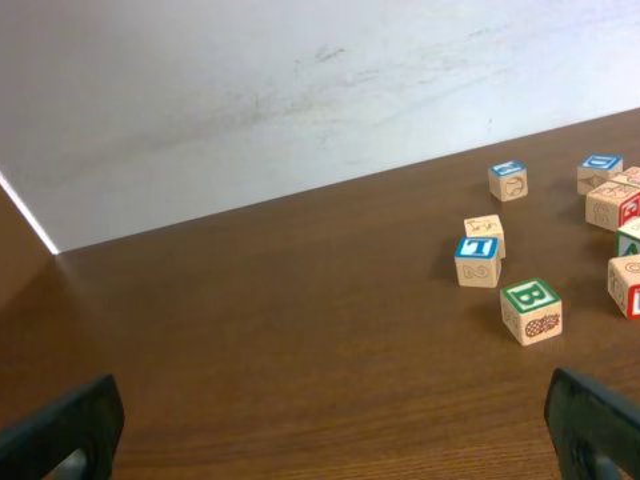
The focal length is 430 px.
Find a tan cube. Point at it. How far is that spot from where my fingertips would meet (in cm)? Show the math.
Where the fingertips would meet: at (333, 394), depth ~ 9.5 cm
Tan cube: at (612, 200), depth ~ 36.2 cm
Forward = object depth - fingertip depth = 36.2 - 9.5 = 26.7 cm
Right of the fingertips ~ 23.2 cm
Down from the fingertips ~ -6.8 cm
Total distance = sqrt(forward**2 + right**2 + down**2) = sqrt(26.7**2 + 23.2**2 + (-6.8)**2) = 36.0 cm
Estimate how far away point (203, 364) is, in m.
0.38
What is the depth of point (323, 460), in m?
0.27
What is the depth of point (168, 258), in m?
0.58
